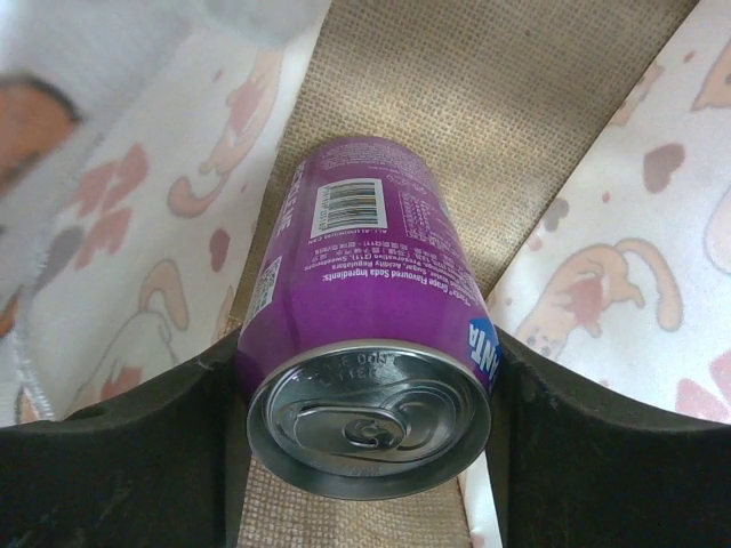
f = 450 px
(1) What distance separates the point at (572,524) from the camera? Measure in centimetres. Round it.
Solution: The camera is 7 centimetres from the point at (572,524).
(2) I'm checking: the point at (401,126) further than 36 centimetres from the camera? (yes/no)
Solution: no
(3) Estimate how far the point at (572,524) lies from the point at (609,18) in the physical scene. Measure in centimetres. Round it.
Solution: Around 17 centimetres.
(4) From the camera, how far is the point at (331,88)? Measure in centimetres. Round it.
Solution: That's 17 centimetres.
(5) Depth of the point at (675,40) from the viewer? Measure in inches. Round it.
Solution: It's about 6 inches away.
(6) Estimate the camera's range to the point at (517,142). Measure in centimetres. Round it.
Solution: About 18 centimetres from the camera.
